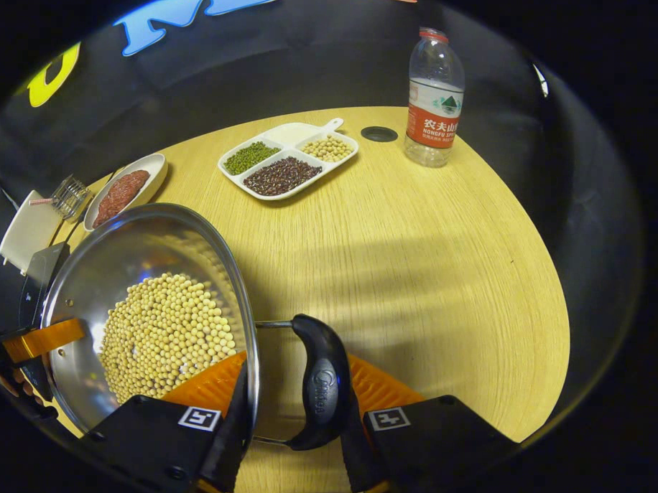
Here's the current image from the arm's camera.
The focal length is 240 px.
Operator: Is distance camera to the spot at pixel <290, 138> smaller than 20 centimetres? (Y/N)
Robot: N
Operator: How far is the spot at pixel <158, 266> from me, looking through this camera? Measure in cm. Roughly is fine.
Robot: 18 centimetres or so.
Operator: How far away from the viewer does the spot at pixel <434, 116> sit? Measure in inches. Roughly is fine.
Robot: About 8 inches.
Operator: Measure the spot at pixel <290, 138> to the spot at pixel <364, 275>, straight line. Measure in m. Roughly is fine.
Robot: My estimate is 0.25 metres.
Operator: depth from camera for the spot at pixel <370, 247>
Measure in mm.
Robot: The depth is 194 millimetres.
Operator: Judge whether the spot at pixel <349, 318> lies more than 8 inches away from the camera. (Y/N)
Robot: N
